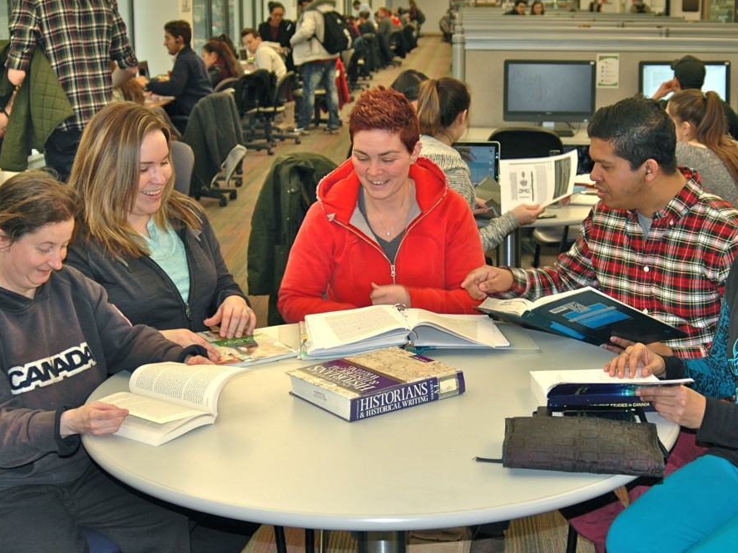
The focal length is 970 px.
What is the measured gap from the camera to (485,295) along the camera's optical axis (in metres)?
2.28

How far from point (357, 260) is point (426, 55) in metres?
23.2

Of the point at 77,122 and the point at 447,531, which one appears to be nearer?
the point at 447,531

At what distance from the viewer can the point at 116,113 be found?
2.25m

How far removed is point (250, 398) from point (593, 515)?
0.83 metres

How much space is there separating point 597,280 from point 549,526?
0.84 metres

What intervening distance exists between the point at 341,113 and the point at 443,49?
46.8ft

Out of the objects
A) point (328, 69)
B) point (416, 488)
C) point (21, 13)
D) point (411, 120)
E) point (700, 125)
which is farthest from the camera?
point (328, 69)

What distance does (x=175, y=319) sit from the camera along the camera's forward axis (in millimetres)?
2260

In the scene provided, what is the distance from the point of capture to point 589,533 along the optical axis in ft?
6.85

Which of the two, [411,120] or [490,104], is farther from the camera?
[490,104]

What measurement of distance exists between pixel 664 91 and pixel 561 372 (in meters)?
4.08

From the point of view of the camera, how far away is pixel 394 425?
5.25 ft

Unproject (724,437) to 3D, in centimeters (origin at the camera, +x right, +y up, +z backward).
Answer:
(59, -27, -159)

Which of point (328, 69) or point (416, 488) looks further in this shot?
point (328, 69)

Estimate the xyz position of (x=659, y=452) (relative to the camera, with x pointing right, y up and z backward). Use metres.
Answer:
(0.43, -0.26, -1.40)

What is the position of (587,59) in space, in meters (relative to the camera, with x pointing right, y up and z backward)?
(1.29, 1.28, -5.66)

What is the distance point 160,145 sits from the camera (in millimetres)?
2271

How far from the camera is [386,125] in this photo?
2278 mm

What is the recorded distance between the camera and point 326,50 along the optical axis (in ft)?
35.0

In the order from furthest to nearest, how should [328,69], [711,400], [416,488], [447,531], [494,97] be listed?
[328,69] → [494,97] → [447,531] → [711,400] → [416,488]

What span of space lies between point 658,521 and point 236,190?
6.27 m

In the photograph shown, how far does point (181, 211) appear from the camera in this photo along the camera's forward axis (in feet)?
7.70
